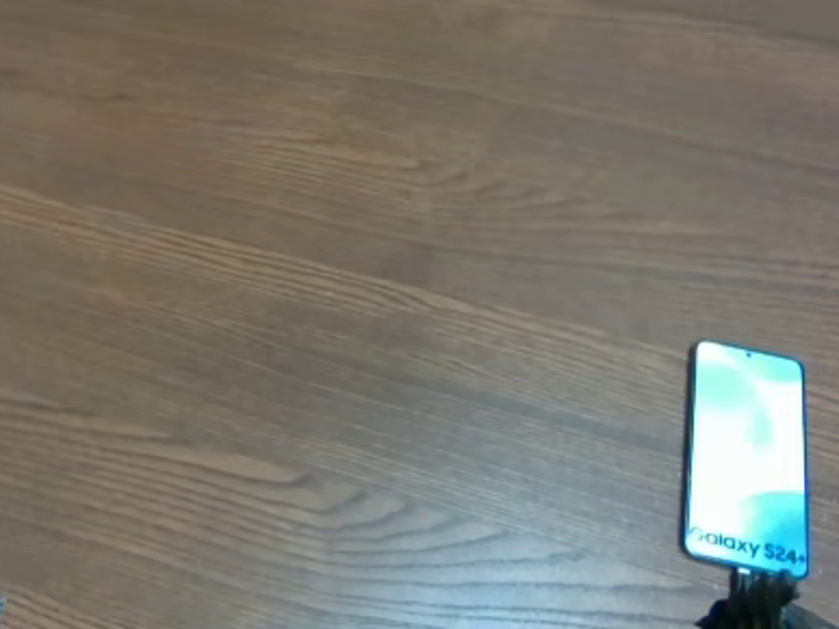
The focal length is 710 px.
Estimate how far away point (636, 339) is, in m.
0.51
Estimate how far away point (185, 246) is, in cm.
54.0
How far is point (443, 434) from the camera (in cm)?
47.4
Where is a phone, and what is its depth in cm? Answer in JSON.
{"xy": [749, 413], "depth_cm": 47.9}
